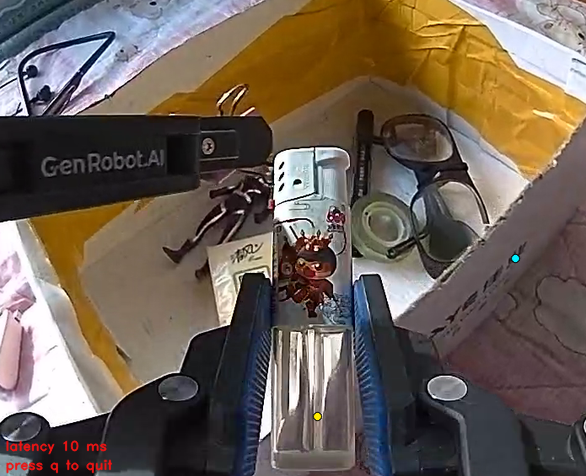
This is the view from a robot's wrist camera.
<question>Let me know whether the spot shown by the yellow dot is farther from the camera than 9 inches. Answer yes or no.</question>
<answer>no</answer>
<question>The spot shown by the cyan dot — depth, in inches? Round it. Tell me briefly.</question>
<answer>The spot shown by the cyan dot is at a depth of 10 inches.</answer>
